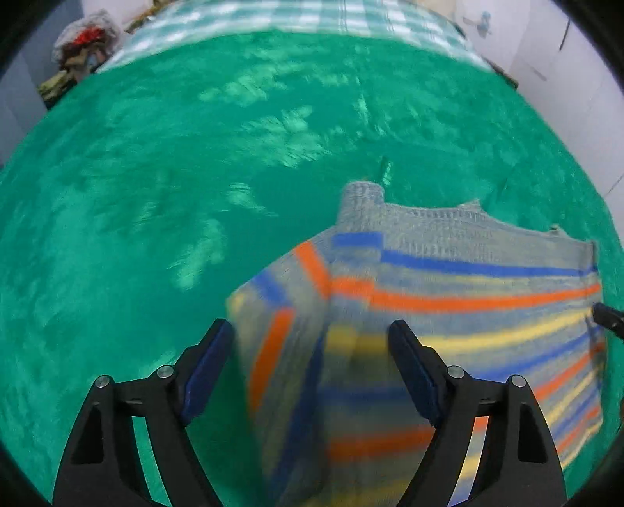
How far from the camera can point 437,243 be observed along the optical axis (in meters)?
0.137

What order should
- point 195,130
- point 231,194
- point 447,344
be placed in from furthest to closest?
point 195,130
point 231,194
point 447,344

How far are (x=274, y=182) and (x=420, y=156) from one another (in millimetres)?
131

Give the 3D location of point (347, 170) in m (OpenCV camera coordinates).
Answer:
(0.029, -0.064, 0.171)

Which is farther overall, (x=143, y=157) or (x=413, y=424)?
(x=143, y=157)

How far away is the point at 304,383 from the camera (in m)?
0.103

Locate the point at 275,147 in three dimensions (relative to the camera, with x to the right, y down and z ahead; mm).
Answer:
(-27, -89, 180)

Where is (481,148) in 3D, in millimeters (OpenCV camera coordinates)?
(206, -128, 208)

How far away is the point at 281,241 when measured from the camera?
143mm

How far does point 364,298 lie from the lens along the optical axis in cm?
11.9

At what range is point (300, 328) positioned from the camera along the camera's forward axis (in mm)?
113

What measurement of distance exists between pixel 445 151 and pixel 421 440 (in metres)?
0.240

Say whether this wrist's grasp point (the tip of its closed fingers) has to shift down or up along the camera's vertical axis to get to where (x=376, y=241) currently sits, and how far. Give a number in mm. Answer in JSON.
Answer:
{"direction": "up", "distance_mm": 42}

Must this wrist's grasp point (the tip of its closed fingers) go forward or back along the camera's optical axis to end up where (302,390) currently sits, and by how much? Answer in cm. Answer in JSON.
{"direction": "back", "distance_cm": 2.9}

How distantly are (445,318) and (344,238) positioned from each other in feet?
0.248

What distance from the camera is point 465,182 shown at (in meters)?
0.173

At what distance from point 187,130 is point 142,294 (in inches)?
6.57

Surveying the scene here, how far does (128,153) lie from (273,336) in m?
0.235

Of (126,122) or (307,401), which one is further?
(126,122)

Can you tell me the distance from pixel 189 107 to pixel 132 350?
0.845 feet

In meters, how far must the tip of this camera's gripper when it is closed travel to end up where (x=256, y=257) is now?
0.046

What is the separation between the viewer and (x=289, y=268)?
12.6 centimetres

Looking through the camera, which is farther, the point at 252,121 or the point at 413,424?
the point at 252,121

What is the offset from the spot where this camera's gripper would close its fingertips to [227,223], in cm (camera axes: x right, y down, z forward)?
(-5.2, -5.6, 1.7)

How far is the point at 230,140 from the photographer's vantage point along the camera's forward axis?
0.603 feet

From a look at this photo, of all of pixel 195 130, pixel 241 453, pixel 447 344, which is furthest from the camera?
pixel 195 130

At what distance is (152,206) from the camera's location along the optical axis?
0.496ft
